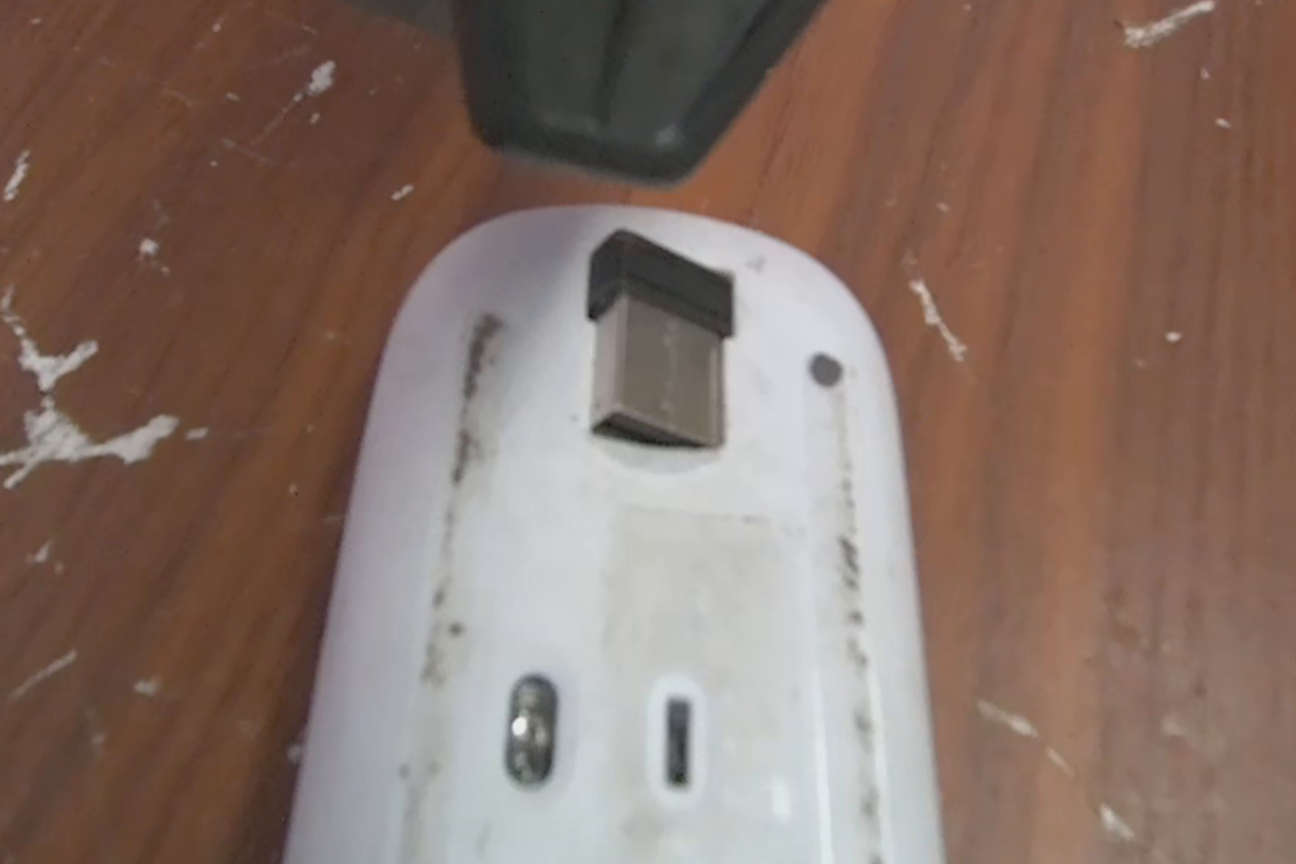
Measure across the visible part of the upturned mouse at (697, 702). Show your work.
Actual size ≈ 5.6 cm
Opposite edges: (312, 702), (927, 702)
Size in the image = 927 - 312 = 615 px
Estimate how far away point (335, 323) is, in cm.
14.0
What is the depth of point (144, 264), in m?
0.14
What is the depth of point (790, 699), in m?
0.09
